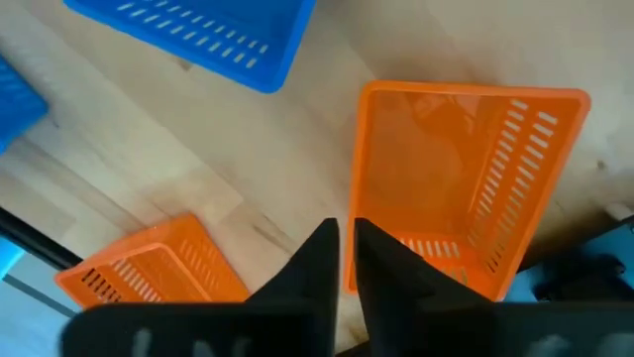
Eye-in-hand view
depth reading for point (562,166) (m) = 0.17
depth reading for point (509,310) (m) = 0.03
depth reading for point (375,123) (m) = 0.22
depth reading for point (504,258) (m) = 0.21
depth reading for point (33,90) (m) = 0.23
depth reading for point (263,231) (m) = 0.28
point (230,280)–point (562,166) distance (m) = 0.26
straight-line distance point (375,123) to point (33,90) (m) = 0.25
